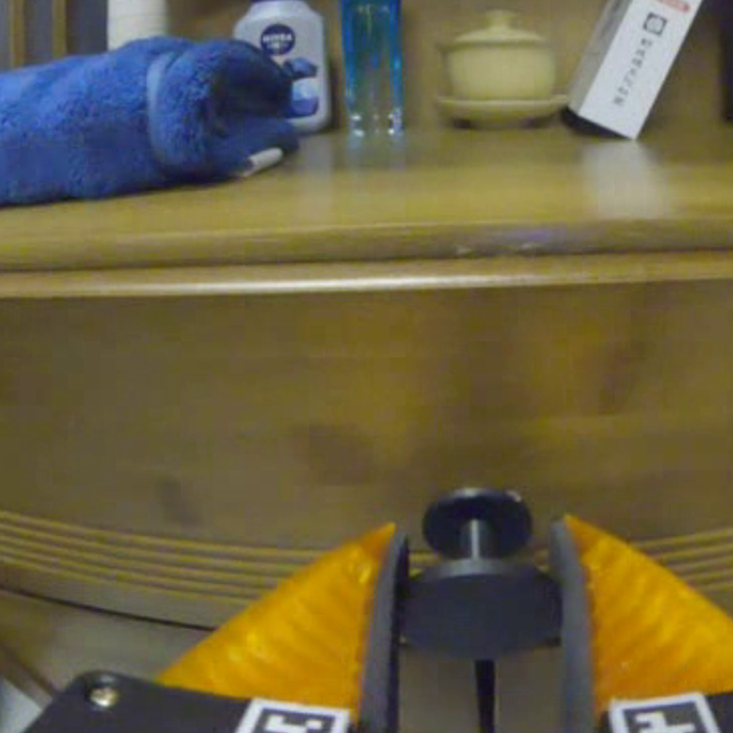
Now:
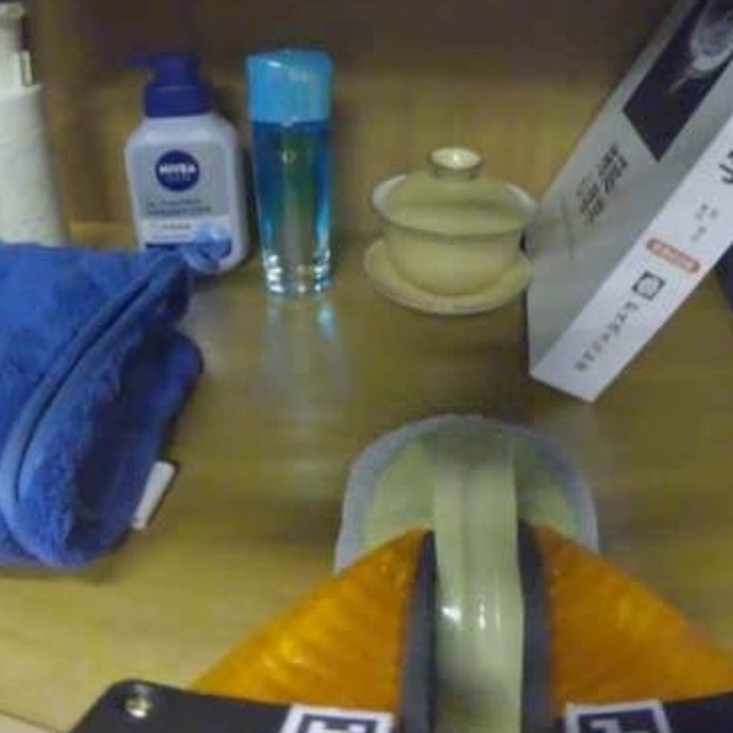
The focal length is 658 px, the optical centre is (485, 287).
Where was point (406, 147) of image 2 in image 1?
[460, 28]
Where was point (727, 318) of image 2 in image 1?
out of view
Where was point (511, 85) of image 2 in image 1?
out of view
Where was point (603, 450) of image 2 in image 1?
[651, 149]
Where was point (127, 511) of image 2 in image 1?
[235, 155]
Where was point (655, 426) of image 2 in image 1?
[693, 145]
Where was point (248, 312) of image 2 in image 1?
[333, 139]
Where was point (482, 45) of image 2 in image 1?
out of view
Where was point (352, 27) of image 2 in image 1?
out of view
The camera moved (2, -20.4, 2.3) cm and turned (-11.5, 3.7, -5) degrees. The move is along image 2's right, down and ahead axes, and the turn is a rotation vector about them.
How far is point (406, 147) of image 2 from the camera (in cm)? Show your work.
Same point in image 1: (460, 28)
Lens distortion: too large to triangulate
Depth ≈ 39.0 cm
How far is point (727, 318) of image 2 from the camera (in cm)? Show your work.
Same point in image 1: out of view, so can't triangulate
Depth ≈ 35.5 cm
